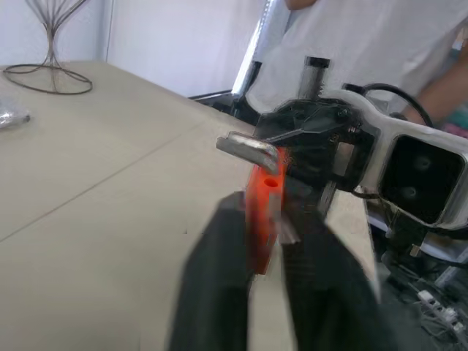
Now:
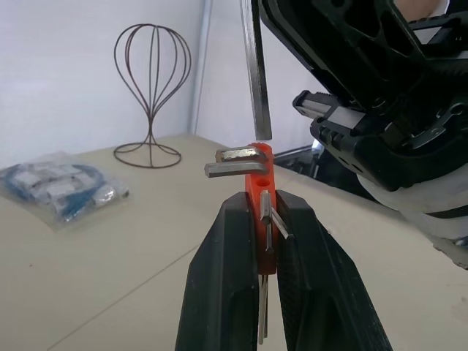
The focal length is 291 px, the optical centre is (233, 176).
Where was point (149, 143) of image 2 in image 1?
[51, 66]
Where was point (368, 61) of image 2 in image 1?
moved
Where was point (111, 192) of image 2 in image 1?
[6, 115]
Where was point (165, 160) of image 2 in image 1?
[73, 87]
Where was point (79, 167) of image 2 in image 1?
out of view
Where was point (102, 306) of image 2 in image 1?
[9, 231]
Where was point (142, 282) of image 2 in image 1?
[56, 207]
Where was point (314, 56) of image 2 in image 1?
on the gripper
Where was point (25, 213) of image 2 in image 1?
out of view
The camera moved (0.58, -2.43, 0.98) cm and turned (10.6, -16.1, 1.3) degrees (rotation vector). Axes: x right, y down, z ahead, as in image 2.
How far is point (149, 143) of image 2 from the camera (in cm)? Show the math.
Match in image 1: (51, 66)
Lens distortion: small
Corrected for the turn = (51, 66) rotated by (-10.6, 16.1, -1.3) degrees = (154, 136)
Parallax in y = 136 − 143 = -7 px, too small to triangulate
Depth ≈ 73.3 cm
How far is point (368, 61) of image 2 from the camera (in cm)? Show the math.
Match in image 1: it moved, so can't triangulate
Depth ≈ 8.6 cm
